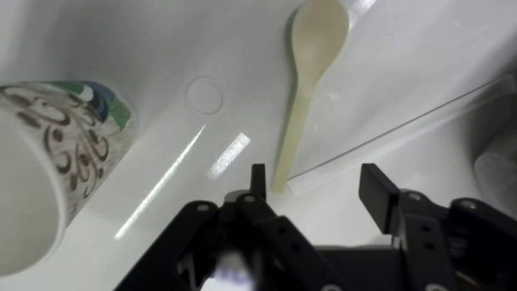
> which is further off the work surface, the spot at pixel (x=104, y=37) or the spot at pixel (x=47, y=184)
The spot at pixel (x=47, y=184).
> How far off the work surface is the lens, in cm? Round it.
21 centimeters.
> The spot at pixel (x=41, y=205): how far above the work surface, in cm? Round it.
11 centimeters.
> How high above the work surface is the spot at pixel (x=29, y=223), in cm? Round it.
11 centimeters.
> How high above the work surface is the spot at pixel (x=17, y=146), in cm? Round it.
11 centimeters.
